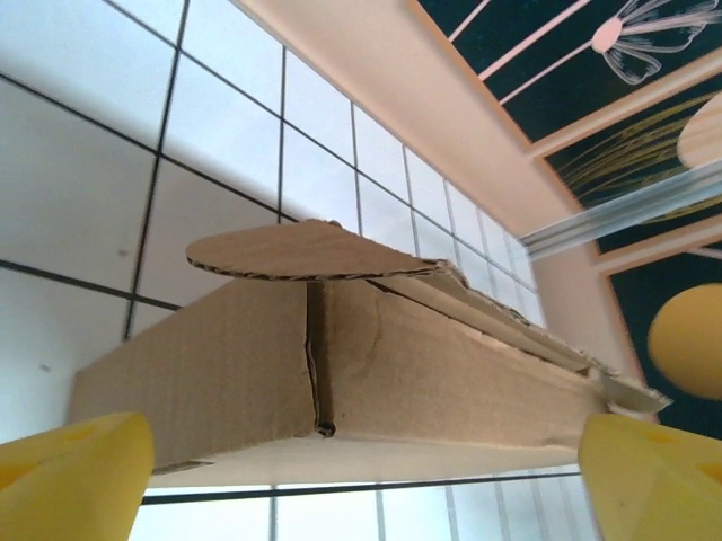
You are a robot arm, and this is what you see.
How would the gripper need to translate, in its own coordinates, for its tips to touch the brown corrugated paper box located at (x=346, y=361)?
0.00 m to the left, then 0.00 m up, then 0.02 m forward.
